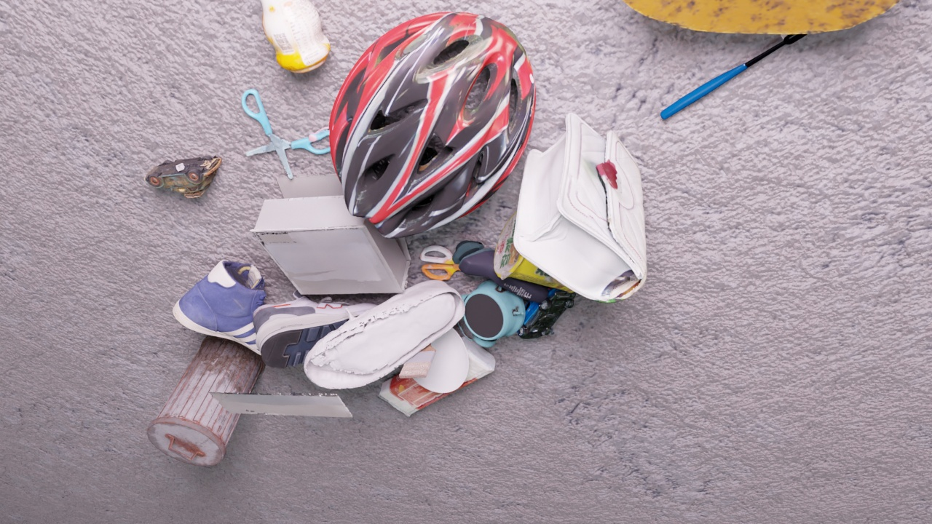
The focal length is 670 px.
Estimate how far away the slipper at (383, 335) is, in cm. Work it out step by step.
Opposite edges: (312, 382), (457, 291)
Actual size parallel to the image plane ≈ 24.8 cm
Size in pixels = sqrt((457 - 312)^2 + (382 - 291)^2) = 171 px
Distance = focal length * actual size / size in pixels = 670 * 24.8 / 171 = 97.2 cm
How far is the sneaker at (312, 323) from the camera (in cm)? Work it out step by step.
Opposite edges: (255, 331), (375, 306)
Actual size parallel to the image plane ≈ 19.0 cm
Size in pixels = sqrt((375 - 255)^2 + (331 - 306)^2) = 123 px
Distance = focal length * actual size / size in pixels = 670 * 19.0 / 123 = 103.5 cm
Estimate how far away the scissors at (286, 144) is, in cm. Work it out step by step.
Opposite edges: (240, 102), (329, 150)
Actual size parallel to the image plane ≈ 13.1 cm
Size in pixels = sqrt((329 - 240)^2 + (150 - 102)^2) = 101 px
Distance = focal length * actual size / size in pixels = 670 * 13.1 / 101 = 86.9 cm
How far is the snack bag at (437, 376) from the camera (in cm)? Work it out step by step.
Opposite edges: (385, 401), (481, 346)
Actual size parallel to the image plane ≈ 18.9 cm
Size in pixels = sqrt((481 - 385)^2 + (401 - 346)^2) = 111 px
Distance = focal length * actual size / size in pixels = 670 * 18.9 / 111 = 114.1 cm
